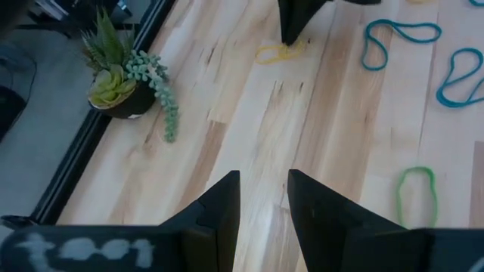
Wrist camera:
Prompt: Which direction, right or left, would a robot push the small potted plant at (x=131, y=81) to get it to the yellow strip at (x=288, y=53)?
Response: right

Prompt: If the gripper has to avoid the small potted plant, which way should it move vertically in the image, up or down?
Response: down

